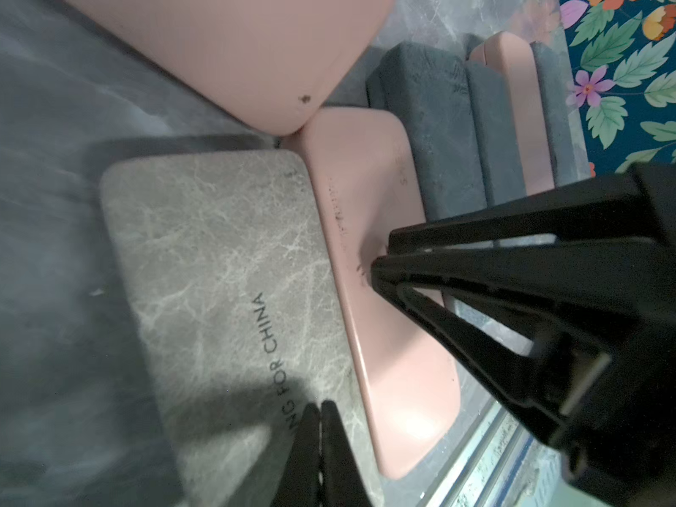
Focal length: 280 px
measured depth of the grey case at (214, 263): 8 centimeters.
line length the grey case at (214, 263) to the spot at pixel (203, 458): 5 centimeters.
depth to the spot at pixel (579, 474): 8 centimeters.
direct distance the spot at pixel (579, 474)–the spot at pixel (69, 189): 17 centimeters.
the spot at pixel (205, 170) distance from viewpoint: 9 centimeters.
